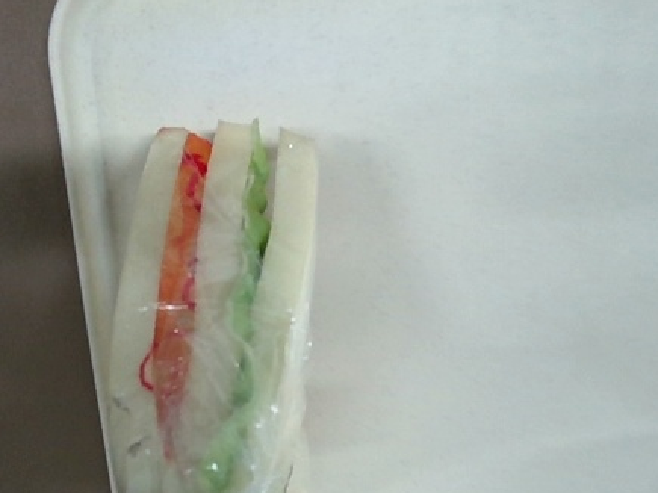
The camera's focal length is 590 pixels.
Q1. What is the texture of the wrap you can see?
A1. It is shiny and wrinkled.

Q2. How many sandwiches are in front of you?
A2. There is one sandwich.

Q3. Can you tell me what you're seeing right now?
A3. I see a plastic-wrapped sandwich with red-orange and green fillings, lying on a pale tray against a dark brownish background.

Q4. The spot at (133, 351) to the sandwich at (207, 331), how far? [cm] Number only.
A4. 1.9

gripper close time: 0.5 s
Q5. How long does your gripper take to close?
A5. 0.5 seconds

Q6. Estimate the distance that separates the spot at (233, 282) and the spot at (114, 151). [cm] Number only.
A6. 8.8

